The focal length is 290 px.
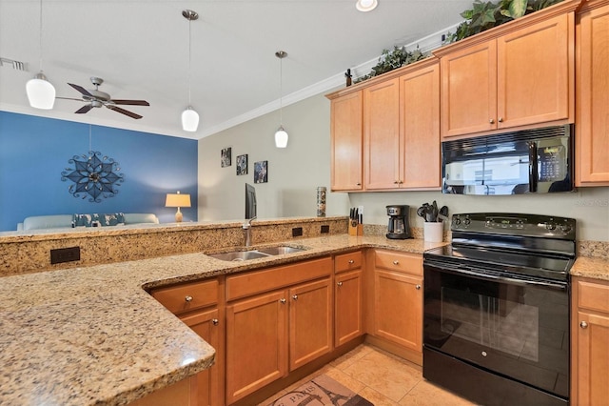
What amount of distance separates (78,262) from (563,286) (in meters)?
2.68

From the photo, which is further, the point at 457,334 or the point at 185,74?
the point at 185,74

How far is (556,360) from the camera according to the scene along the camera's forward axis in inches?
61.1

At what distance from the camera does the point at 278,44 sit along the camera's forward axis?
2723 millimetres

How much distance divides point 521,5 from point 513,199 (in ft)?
4.28

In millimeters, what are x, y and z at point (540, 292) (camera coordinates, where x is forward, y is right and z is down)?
(1600, 1301, 491)

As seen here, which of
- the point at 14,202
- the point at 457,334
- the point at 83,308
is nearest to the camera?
the point at 83,308

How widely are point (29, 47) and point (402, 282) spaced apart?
13.2 ft

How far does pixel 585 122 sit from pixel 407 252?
1312 mm

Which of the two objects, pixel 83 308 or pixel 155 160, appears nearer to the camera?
pixel 83 308

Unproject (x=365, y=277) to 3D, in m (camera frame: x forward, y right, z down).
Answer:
(2.47, 0.52, 0.64)

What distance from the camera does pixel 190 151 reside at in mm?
6371

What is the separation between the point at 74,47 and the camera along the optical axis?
2.79m

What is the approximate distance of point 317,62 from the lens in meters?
3.05

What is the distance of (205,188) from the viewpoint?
6219mm

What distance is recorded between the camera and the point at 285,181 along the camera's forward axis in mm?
4152

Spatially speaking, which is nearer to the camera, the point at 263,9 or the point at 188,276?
the point at 188,276

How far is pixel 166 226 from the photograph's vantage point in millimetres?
2057

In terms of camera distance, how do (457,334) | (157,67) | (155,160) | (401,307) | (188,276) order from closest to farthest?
(188,276), (457,334), (401,307), (157,67), (155,160)

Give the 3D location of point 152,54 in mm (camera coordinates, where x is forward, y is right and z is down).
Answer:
(2947, -1544, -1506)

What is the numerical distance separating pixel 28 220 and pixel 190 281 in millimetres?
4687

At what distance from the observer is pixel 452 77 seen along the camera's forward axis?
7.22 ft

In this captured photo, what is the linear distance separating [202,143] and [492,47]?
558 centimetres
